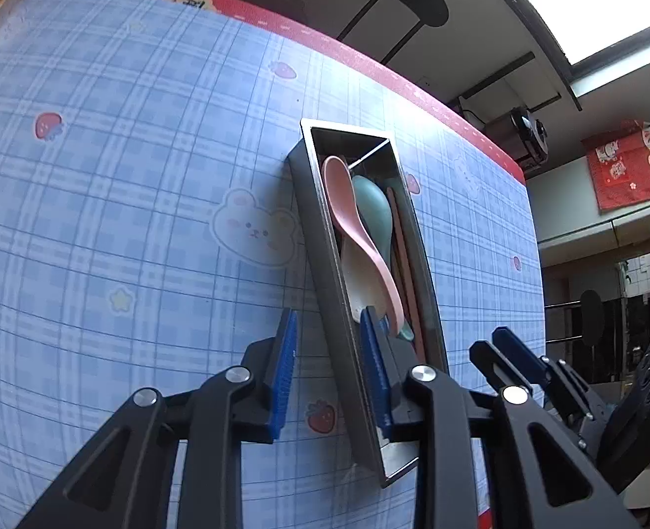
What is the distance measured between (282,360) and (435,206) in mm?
307

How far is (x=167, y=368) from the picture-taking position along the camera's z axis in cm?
17.0

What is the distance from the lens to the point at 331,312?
21.8 centimetres

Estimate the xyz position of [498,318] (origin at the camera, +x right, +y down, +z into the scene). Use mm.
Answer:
(246, 80, 380)

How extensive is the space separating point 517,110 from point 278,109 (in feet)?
4.13

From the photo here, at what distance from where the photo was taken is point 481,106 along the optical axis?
1.25 m

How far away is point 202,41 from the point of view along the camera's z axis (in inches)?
8.54

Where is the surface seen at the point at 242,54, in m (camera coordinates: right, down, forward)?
(-0.082, -0.203, 0.239)

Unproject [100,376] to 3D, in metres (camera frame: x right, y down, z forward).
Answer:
(-0.140, 0.073, 0.144)

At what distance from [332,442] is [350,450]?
0.074ft

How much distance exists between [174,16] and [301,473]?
1.418 ft

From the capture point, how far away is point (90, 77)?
15.7 centimetres

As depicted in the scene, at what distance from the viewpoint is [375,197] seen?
0.25 metres

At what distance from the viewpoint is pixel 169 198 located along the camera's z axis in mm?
189

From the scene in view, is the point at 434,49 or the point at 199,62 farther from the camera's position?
the point at 434,49

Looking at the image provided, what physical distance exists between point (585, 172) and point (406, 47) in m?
1.26

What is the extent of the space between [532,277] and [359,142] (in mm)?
441

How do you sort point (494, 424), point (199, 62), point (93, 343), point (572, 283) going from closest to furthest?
1. point (494, 424)
2. point (93, 343)
3. point (199, 62)
4. point (572, 283)

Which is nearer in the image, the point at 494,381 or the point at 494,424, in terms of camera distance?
the point at 494,424

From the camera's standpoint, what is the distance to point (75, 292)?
0.14m

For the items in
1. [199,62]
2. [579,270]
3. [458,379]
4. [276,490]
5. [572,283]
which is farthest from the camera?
[572,283]

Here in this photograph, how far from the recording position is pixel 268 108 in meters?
0.24
